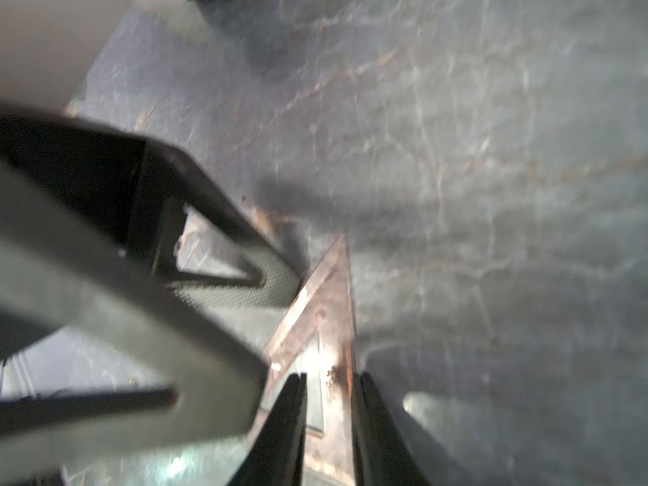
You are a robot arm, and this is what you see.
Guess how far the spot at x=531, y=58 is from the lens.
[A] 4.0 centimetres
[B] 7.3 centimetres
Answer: [B]
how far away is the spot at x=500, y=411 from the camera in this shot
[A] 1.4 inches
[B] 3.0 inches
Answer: [B]
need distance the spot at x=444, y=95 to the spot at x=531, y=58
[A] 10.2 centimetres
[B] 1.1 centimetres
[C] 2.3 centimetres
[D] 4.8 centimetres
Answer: [C]
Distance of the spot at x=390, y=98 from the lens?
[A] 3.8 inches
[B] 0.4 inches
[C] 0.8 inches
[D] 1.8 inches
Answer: [A]
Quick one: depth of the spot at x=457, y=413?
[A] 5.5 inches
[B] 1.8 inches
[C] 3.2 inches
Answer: [C]
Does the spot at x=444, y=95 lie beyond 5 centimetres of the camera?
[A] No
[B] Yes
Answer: [B]
